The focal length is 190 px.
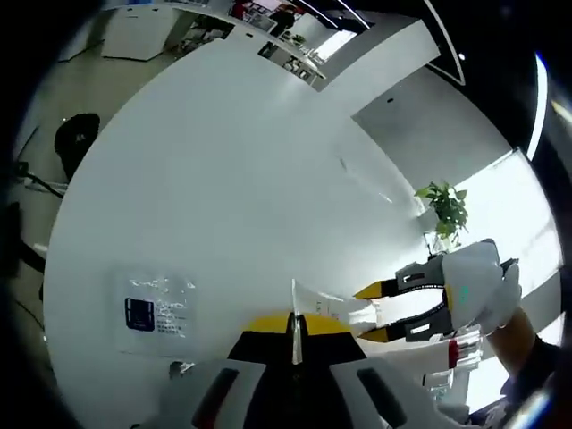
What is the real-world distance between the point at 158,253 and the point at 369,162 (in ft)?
2.320

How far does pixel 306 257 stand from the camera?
0.716ft

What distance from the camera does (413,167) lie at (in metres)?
2.191

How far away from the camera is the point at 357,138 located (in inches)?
28.53

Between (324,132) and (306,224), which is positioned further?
(324,132)

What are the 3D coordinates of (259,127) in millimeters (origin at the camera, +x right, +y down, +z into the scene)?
(-57, -160, 276)

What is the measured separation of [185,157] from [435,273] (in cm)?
29.6

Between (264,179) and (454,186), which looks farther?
(454,186)

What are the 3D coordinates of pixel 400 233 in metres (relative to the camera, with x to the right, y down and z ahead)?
(0.337, 0.026, 0.532)

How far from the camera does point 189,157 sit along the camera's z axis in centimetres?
16.8

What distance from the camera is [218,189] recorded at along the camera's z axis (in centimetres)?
17.8

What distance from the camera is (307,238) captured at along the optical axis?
0.234 metres

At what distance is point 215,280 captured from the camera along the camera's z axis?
0.140 m

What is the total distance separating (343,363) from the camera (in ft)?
0.198

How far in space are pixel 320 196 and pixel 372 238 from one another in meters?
0.154

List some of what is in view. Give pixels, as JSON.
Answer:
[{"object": "dark label", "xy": [139, 315]}]

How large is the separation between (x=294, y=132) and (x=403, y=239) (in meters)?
0.456

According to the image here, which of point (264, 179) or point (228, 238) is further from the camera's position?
point (264, 179)
